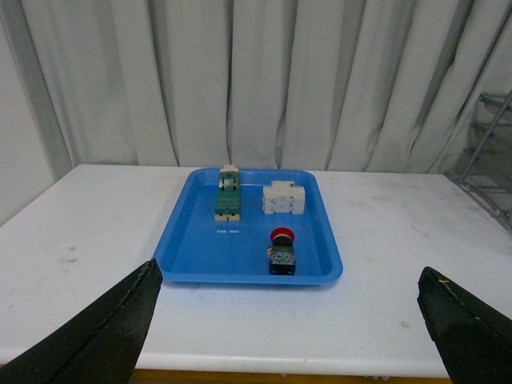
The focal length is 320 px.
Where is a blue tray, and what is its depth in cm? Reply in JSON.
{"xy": [200, 250], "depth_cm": 50.4}
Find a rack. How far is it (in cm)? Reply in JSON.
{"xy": [484, 179], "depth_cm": 66.3}
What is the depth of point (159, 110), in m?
0.669
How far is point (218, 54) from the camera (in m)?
0.605
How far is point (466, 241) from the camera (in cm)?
54.0
